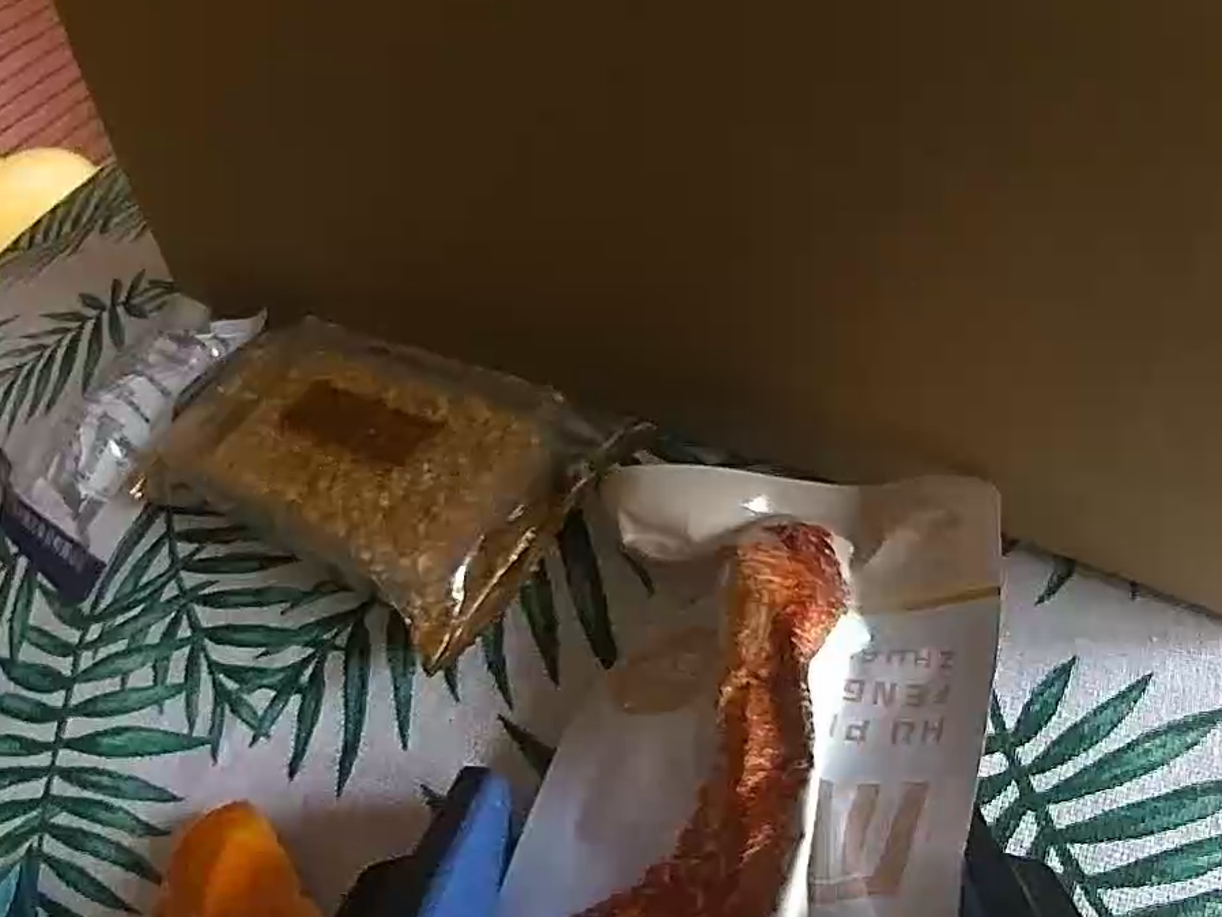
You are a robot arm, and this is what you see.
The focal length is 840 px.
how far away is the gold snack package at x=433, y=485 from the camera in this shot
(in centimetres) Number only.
14.2

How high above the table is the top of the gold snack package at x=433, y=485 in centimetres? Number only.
2.0

